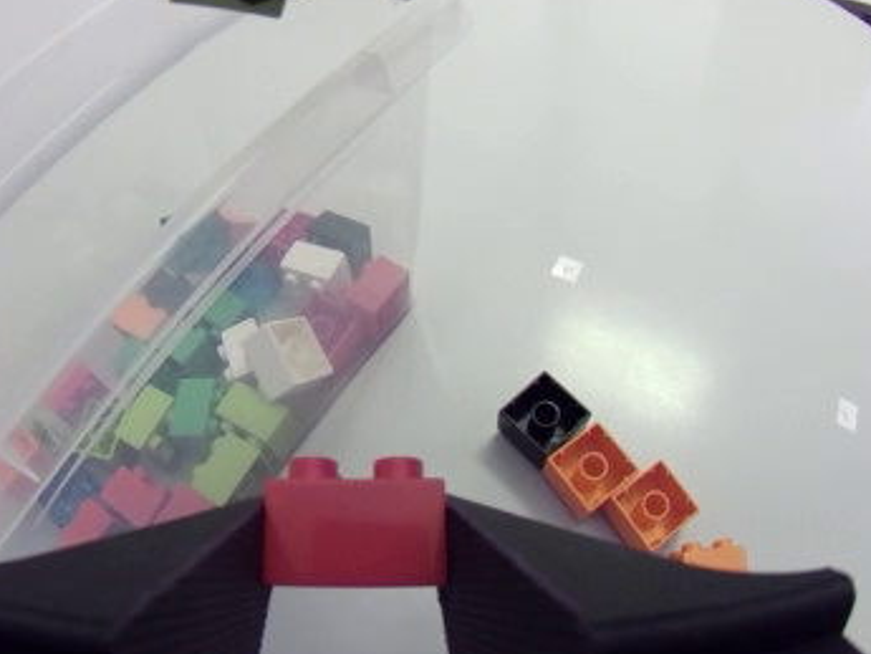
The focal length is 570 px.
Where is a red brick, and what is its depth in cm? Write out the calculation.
Location: (352, 516)
Edges: (354, 478), (354, 587)
Apparent size = 587 - 478 = 109 px
True size ≈ 1.9 cm
Distance from the camera = focal length × true size / apparent size = 570 × 1.9 / 109 = 9.9 cm
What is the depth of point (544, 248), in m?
0.326
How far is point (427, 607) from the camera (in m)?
0.237
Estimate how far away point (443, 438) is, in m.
0.278
